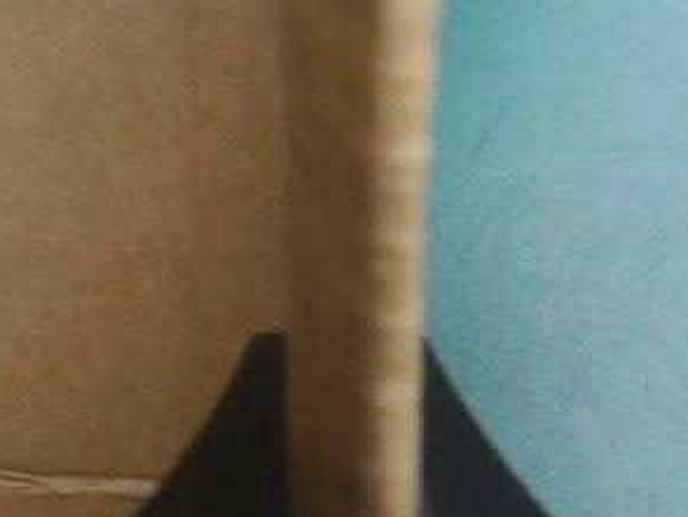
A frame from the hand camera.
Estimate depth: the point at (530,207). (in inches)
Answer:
17.6 inches
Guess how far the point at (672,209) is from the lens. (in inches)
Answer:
17.4 inches
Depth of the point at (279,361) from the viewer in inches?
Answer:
4.4 inches
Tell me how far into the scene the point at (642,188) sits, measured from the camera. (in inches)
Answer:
17.5 inches
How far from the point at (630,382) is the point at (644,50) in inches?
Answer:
5.2 inches
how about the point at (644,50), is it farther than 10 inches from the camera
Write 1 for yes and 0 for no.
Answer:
1
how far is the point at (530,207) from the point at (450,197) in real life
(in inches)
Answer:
1.2 inches
